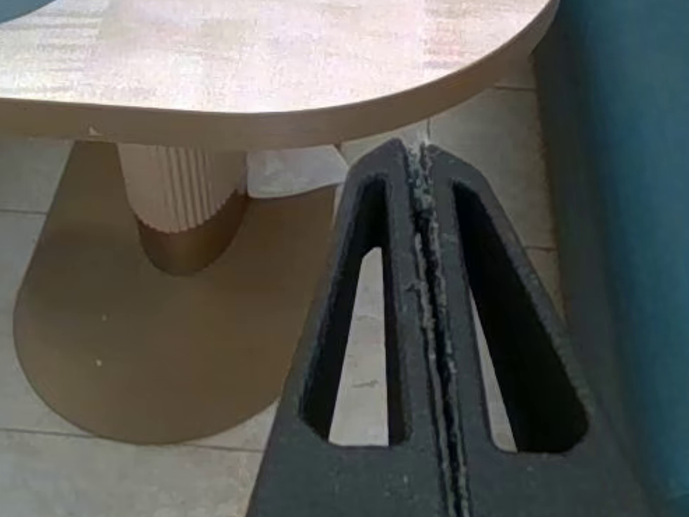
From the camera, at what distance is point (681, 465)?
62.6 cm

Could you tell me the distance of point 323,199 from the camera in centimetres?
128.8

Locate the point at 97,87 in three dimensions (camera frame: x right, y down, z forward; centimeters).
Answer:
(-9.6, -6.6, 34.1)

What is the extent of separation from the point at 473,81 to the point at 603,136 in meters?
0.50

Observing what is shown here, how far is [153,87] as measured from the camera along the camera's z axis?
34.2cm

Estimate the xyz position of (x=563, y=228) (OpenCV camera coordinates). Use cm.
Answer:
(23.1, -3.3, 96.4)

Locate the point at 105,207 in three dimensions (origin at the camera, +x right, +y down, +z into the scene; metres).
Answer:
(-0.340, -0.073, 1.265)

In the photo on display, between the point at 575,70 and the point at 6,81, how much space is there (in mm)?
685

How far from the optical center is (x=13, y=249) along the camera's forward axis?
1.22 meters

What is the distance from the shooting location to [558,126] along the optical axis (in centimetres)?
100.1

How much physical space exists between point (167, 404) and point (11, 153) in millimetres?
492

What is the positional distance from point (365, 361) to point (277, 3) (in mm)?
810

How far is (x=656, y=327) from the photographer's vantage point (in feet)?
2.26

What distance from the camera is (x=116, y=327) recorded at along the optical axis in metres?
1.15

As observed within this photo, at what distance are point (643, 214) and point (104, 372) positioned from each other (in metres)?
0.68

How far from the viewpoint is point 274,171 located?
1.25 meters

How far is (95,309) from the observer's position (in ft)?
3.82
